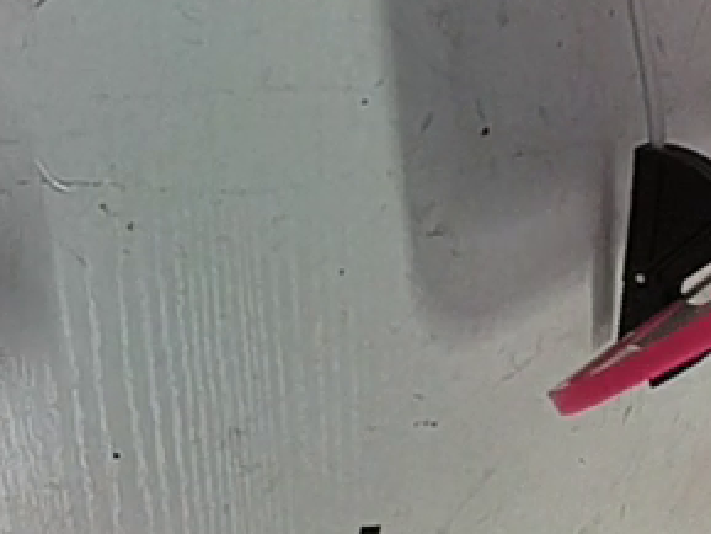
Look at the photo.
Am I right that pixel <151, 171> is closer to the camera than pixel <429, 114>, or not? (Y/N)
Y

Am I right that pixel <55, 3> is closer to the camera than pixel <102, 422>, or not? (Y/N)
Y

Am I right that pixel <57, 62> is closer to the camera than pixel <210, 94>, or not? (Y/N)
Y

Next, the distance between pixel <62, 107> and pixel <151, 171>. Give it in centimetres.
2.1

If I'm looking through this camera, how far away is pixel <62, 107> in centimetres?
13.0

